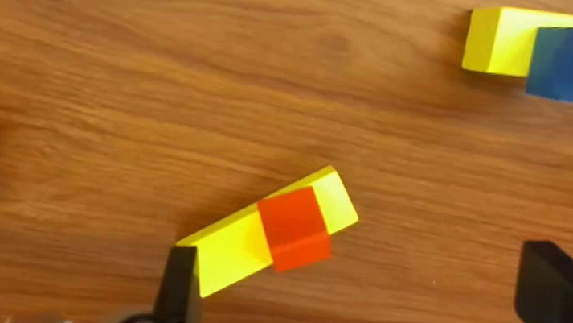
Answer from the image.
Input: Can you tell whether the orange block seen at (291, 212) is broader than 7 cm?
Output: No
